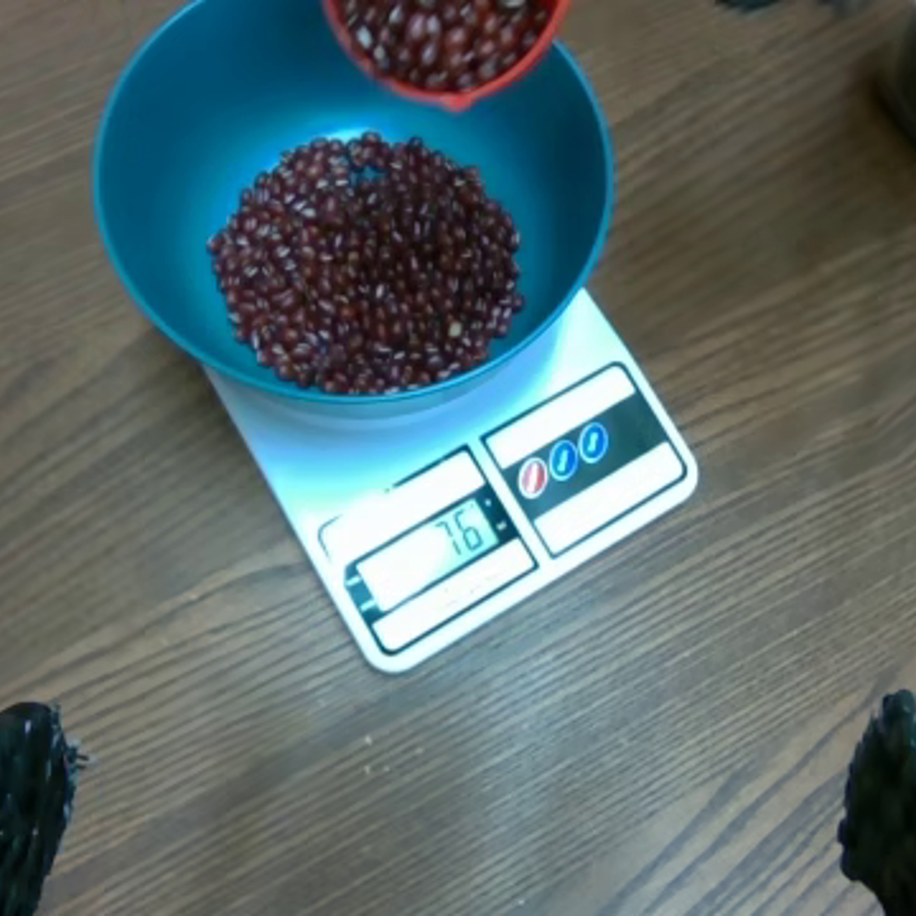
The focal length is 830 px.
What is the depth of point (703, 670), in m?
0.328
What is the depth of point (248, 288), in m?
0.314
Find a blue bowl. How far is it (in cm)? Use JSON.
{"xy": [242, 87], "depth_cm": 31.2}
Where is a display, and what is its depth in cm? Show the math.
Pixel: (456, 535)
Edges: (371, 588), (486, 519)
Size in the image = sqrt((486 - 371)^2 + (588 - 519)^2) = 134 px
True size ≈ 5.1 cm
Distance from the camera = focal length * true size / size in the image = 830 * 5.1 / 134 = 31.6 cm
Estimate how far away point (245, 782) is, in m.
0.306
